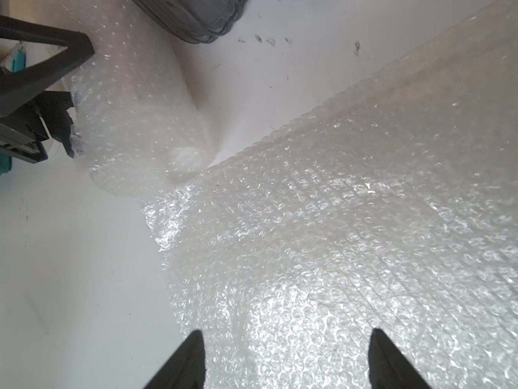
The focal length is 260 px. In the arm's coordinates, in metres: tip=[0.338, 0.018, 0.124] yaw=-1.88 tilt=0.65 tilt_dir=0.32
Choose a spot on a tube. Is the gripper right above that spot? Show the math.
Tube: at (134, 104)
Going straight down, the gripper lands at: (342, 278)
Gap right in the picture ≈ -0.149 m
Gap up in the picture ≈ 0.125 m
Picture right, in the arm's axes = (cos(yaw), sin(yaw)) = (cos(-1.88), sin(-1.88)) = (-0.304, -0.953)
Picture up, in the arm's axes = (-sin(yaw), cos(yaw)) = (0.953, -0.304)
Move = gap right × picture right + gap up × picture up = -0.149 × (-0.304, -0.953) + 0.125 × (0.953, -0.304) = (0.164, 0.104) m
Goal = tip + move = (0.338, 0.018) + (0.164, 0.104) = (0.502, 0.122) m
Length of the move = √(0.164² + 0.104²) = 0.194 m
Lined up (within 0.02 m)? 0.194 ≥ 0.02, so no
